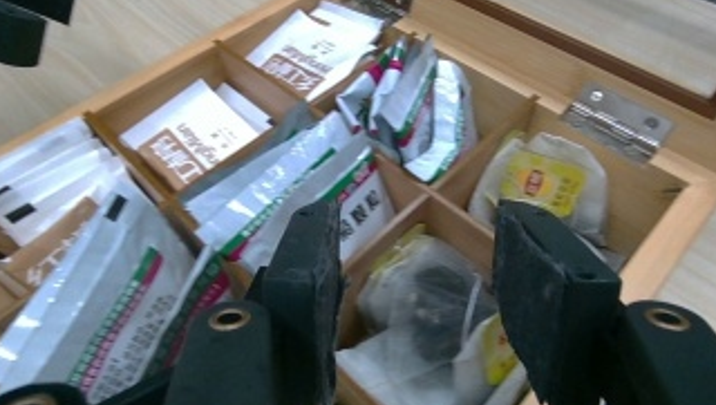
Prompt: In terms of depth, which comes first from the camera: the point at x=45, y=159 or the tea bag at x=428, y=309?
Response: The tea bag at x=428, y=309

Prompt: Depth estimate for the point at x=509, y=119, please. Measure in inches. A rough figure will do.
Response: 8 in

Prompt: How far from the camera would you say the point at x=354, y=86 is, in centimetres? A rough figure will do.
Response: 22 cm

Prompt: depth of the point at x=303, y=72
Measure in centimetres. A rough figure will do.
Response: 24 cm

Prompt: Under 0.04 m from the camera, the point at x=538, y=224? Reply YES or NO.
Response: NO

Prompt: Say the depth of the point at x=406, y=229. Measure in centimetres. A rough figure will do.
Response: 18 cm

